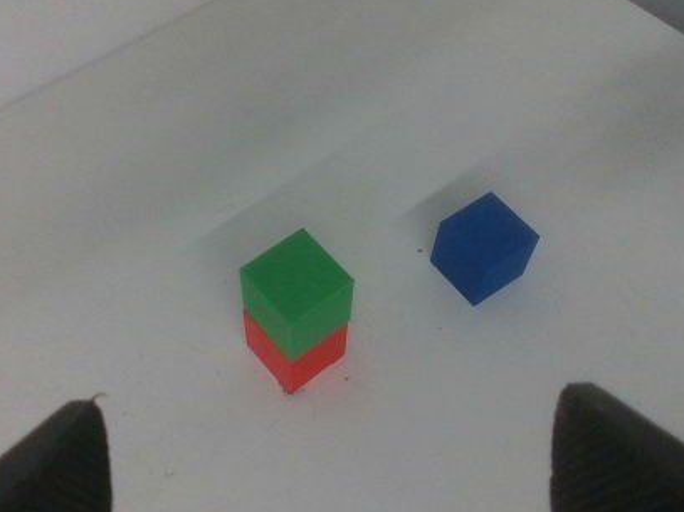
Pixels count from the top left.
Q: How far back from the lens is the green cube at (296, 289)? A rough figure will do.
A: approximately 0.45 meters
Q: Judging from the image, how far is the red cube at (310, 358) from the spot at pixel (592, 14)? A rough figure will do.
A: approximately 0.48 meters
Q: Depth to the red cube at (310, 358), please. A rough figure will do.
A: approximately 0.50 meters
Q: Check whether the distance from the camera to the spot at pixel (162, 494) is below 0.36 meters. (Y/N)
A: N
